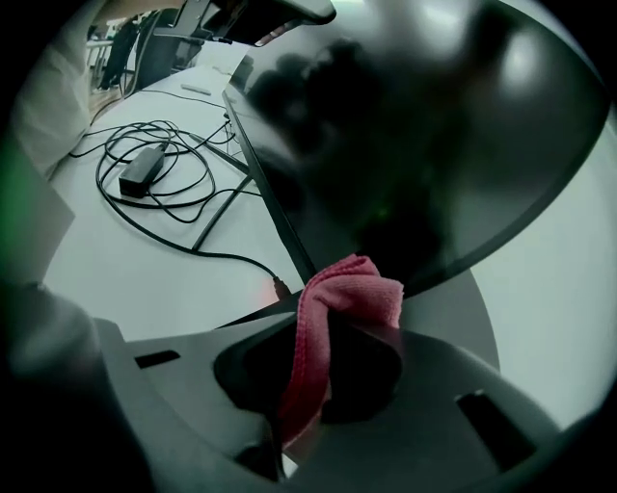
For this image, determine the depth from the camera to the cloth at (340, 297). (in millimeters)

99 millimeters.

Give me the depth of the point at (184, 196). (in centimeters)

18.1 centimeters.

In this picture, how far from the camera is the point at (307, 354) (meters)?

0.092 meters.

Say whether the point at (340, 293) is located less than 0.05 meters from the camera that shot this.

No.

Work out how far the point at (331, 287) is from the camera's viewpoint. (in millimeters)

102 millimeters.

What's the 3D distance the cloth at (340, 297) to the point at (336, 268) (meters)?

0.021 meters.

